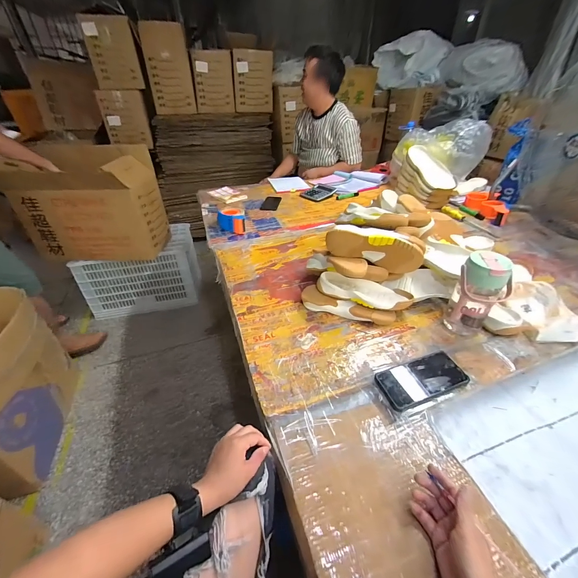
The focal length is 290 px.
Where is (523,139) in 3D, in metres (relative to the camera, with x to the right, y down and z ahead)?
(0.945, -0.601, 1.155)

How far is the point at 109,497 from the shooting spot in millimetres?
1032

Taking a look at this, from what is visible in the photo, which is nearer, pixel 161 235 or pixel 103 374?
pixel 103 374

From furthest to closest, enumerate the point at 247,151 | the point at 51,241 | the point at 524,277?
the point at 247,151 > the point at 51,241 > the point at 524,277

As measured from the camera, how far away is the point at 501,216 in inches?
44.10

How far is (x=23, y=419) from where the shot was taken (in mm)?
1011

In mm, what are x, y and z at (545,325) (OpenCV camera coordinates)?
(571, 82, 641)

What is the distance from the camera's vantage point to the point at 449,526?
0.359 meters

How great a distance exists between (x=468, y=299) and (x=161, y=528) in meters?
0.665

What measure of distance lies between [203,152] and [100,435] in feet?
6.965

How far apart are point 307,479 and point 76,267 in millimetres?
1753

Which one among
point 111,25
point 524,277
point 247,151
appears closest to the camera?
point 524,277

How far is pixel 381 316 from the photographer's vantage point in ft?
2.258

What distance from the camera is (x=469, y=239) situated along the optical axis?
3.329ft

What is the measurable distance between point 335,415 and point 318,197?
111.2cm

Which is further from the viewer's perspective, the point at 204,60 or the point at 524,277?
the point at 204,60

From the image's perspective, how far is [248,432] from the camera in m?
0.443

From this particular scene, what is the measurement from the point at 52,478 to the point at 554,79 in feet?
11.562

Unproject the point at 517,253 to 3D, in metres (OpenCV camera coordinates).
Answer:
(0.776, -0.120, 0.975)

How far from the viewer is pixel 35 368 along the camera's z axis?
1.069 metres

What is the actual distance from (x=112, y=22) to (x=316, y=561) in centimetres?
282.5

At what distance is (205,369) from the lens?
1487 mm

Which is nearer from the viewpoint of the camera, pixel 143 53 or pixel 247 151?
pixel 143 53
